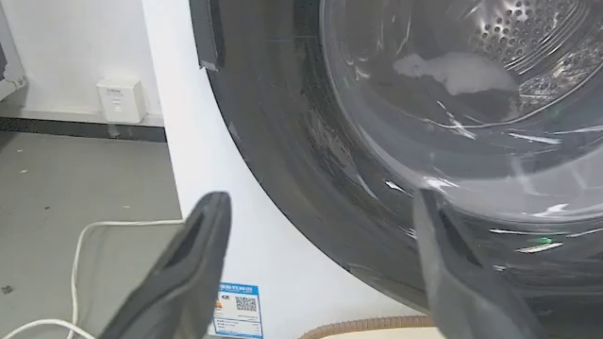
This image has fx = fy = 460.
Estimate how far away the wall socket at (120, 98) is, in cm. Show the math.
Actual size ≈ 11.1 cm
Opposite edges: (119, 78), (123, 123)
Apparent size = sqrt((123 - 119)^2 + (123 - 78)^2) = 45 px
Distance = focal length * actual size / apparent size = 460 * 11.1 / 45 = 113.5 cm
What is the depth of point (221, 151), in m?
0.47
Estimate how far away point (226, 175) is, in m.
0.48
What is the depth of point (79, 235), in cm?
86.7
